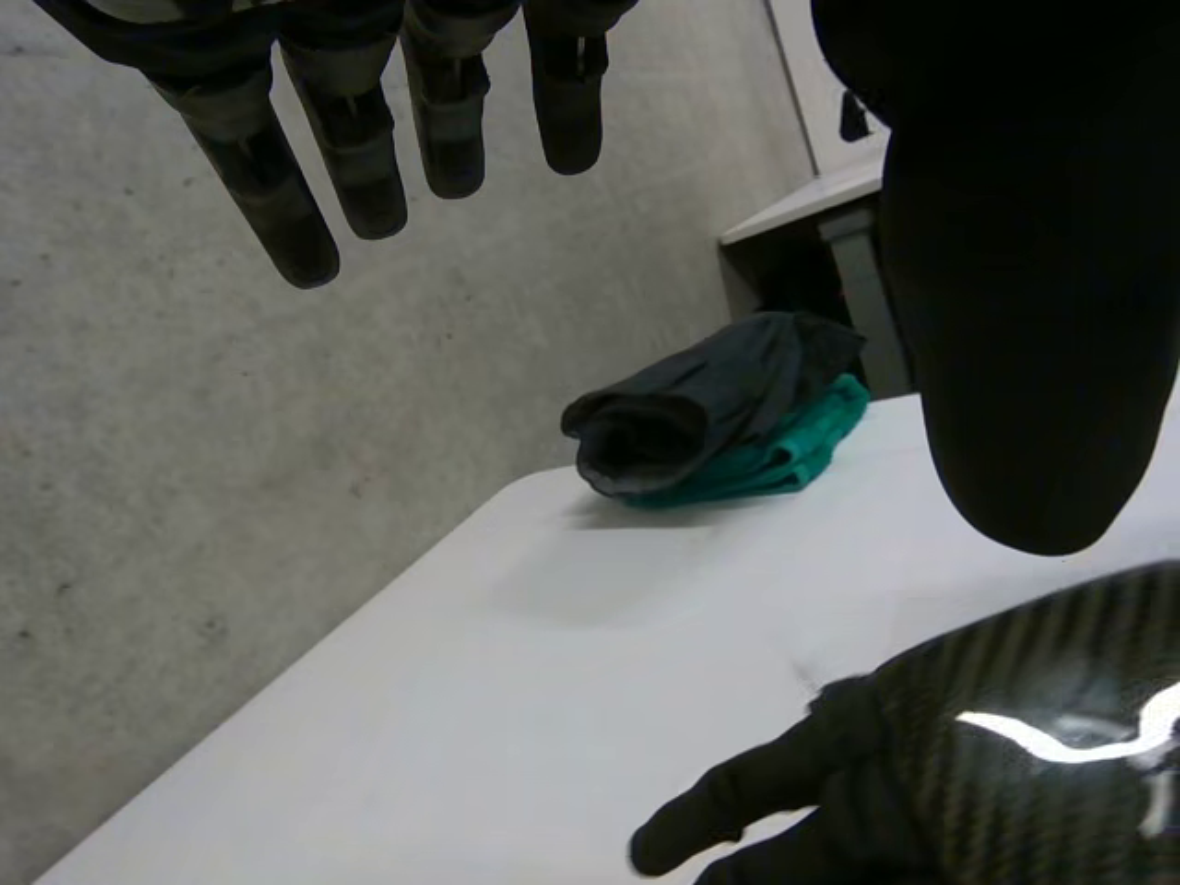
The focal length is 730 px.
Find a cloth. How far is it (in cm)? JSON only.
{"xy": [719, 395], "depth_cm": 55.4}
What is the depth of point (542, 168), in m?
1.172
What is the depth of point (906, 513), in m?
0.499
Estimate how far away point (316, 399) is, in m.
0.758
